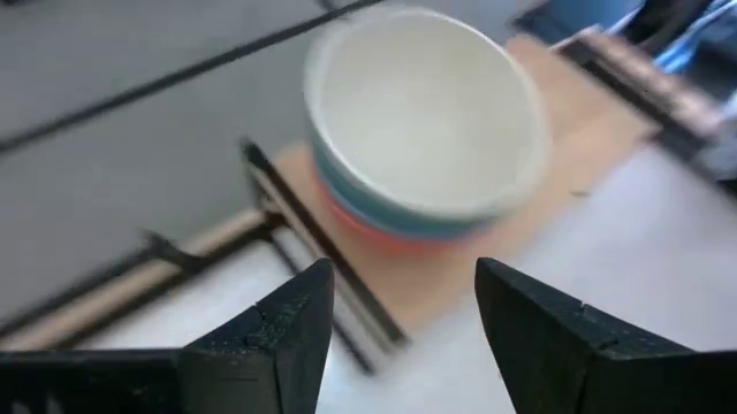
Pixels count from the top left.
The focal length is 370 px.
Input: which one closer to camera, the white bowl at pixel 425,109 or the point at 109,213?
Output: The white bowl at pixel 425,109
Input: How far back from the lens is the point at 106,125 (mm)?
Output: 1450 millimeters
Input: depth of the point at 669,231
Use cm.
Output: 56.4 centimeters
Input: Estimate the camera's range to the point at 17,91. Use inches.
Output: 58.0 inches
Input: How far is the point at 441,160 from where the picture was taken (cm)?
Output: 23.7 centimeters
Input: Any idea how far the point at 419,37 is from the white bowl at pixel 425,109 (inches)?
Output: 1.9 inches
